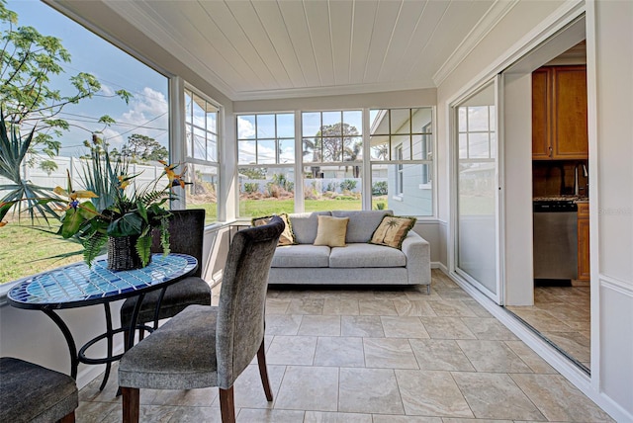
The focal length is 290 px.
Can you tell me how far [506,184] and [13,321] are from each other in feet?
11.4

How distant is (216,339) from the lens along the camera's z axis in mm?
1180

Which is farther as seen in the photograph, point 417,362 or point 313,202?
point 313,202

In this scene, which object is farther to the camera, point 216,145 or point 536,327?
point 216,145

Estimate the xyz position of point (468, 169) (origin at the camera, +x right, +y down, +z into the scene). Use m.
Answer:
(1.70, -0.47, 3.24)

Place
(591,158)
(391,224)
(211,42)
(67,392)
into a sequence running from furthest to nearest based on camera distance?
1. (391,224)
2. (211,42)
3. (591,158)
4. (67,392)

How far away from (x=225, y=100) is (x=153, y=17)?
1.72m

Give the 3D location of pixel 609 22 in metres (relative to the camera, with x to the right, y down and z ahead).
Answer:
(1.40, -0.90, 1.38)

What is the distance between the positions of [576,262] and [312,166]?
3.33m

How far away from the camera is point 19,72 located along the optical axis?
1.54 m

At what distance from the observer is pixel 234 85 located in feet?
12.8

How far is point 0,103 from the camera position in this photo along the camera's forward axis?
1443 millimetres

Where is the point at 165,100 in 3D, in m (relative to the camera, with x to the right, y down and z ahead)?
(-1.46, -1.08, 2.81)

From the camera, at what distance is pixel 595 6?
4.75 ft

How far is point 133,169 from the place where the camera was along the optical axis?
235cm

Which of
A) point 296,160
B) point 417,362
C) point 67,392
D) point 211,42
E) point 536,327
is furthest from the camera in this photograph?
point 296,160

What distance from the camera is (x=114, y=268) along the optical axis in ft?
4.86

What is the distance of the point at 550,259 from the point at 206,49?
4236 millimetres

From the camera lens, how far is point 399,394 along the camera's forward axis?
1628 mm

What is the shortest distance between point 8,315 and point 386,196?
12.7 feet

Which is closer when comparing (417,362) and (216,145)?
(417,362)

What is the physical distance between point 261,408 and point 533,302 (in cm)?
258

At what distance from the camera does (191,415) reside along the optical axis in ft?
4.94
